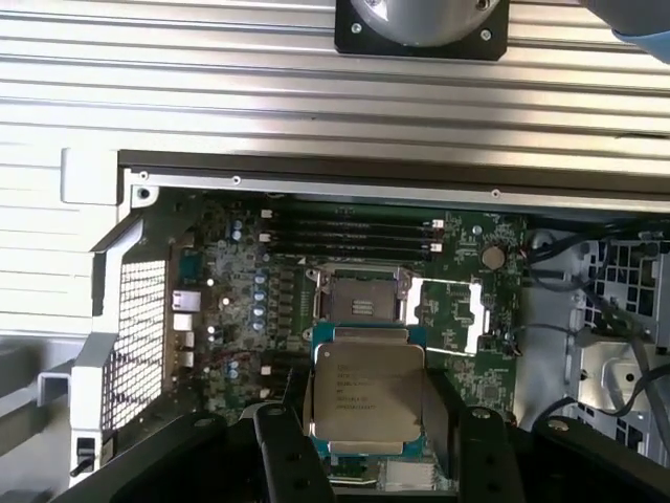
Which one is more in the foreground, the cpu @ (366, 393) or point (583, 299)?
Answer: the cpu @ (366, 393)
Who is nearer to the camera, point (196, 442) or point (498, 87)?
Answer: point (196, 442)
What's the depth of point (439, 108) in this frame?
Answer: 0.387 meters
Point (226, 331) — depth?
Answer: 0.363 meters
